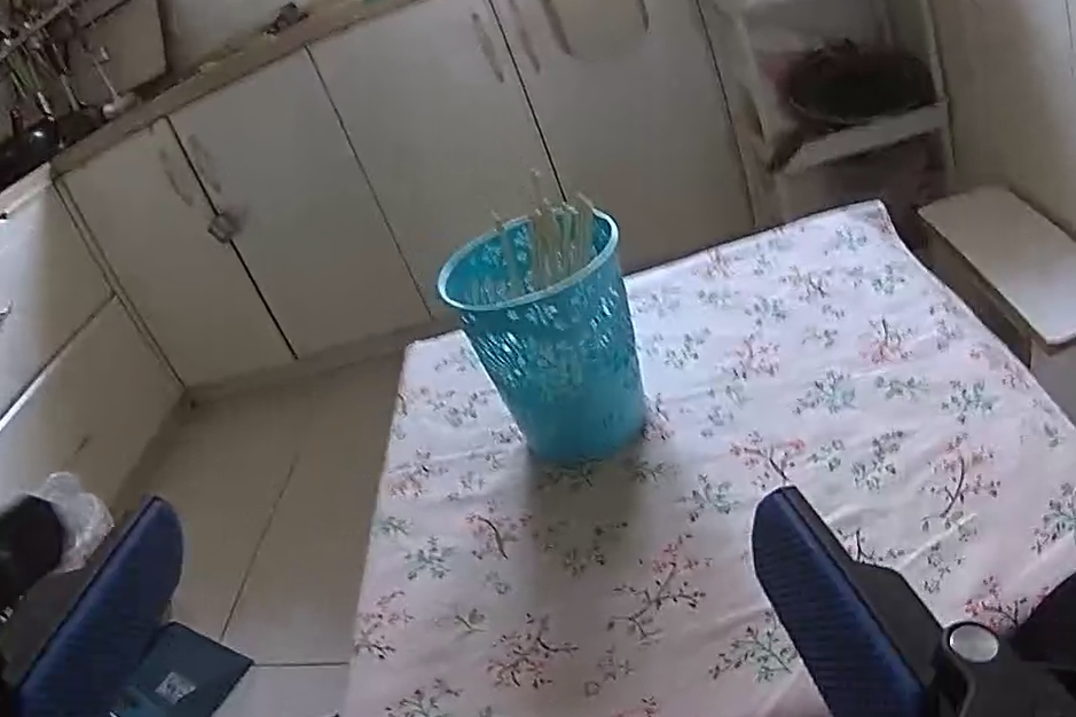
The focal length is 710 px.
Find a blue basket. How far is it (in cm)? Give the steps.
Location: (555, 351)
Endpoints: (478, 355), (633, 329)
Span in pixels = √((633 − 478)² + (355 − 329)²) = 157 px
Real span ≈ 11.2 cm
Depth = focal length × real span ÷ span in pixels = 710 × 11.2 ÷ 157 = 50.6 cm
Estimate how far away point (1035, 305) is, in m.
0.643
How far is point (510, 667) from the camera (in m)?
0.390
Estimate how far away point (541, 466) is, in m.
0.545
